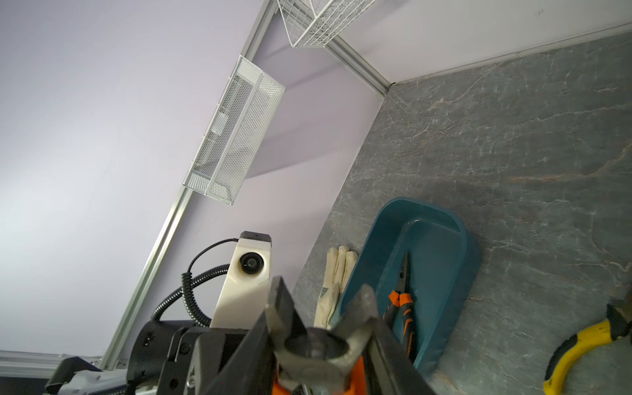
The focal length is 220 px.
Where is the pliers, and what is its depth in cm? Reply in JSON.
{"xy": [400, 299], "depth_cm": 35.9}
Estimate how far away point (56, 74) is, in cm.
46.0
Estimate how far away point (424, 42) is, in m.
0.458
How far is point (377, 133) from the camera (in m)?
0.619
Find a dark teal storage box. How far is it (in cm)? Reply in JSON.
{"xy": [415, 226], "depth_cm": 39.9}
